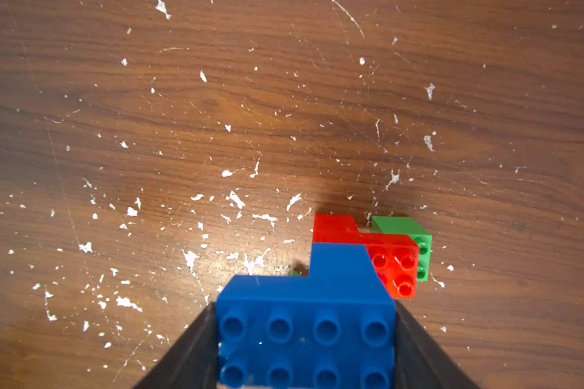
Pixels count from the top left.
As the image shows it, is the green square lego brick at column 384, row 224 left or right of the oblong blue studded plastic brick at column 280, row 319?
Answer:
Right.
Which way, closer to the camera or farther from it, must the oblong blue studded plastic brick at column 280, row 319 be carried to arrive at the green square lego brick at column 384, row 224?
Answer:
Farther.
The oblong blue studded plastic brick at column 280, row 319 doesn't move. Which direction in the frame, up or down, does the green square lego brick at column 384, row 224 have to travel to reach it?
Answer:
Down.
